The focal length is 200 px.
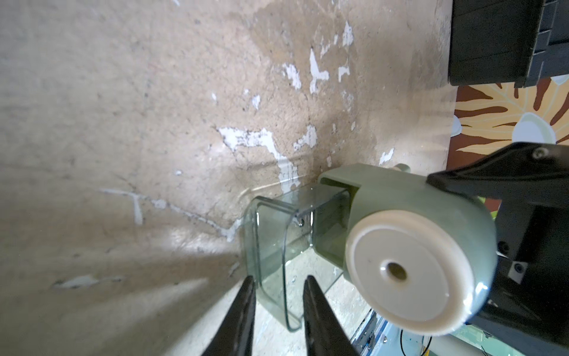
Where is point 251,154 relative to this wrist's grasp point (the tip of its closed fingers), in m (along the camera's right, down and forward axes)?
(-0.015, -0.060, 0.001)

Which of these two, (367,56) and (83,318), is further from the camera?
(367,56)

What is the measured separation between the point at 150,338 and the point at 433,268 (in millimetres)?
111

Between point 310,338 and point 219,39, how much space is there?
119 millimetres

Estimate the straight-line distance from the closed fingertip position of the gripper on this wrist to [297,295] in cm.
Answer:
5.4

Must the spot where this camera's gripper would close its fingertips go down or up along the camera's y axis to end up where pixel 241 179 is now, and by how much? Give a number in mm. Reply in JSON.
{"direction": "up", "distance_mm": 48}

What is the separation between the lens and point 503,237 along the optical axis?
5.42 inches

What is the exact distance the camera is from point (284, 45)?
0.332 feet

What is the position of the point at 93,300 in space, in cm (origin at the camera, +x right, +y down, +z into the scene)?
(-6.0, 3.7, 6.3)

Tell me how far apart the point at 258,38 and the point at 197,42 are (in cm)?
2.9

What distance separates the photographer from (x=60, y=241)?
2.21 inches

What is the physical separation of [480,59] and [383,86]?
0.31 metres

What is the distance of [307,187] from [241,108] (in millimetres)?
60

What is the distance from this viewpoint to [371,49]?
0.538 feet

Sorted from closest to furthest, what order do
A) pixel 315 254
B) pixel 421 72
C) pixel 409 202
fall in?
1. pixel 409 202
2. pixel 315 254
3. pixel 421 72

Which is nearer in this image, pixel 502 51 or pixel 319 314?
pixel 319 314

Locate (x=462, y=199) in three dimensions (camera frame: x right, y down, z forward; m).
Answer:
(0.086, 0.011, 0.096)

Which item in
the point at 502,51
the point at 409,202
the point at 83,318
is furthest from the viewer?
the point at 502,51

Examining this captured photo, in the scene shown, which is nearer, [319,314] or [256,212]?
[319,314]

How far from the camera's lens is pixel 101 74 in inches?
2.25

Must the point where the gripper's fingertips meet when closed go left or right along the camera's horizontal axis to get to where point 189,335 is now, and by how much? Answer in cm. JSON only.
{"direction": "left", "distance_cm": 4.1}

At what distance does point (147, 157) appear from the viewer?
68 millimetres

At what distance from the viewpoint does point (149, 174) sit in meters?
0.07

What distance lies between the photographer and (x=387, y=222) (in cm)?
8.4

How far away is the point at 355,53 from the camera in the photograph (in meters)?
0.15

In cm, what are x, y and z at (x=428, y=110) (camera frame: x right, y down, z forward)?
(23.1, -9.6, 31.6)
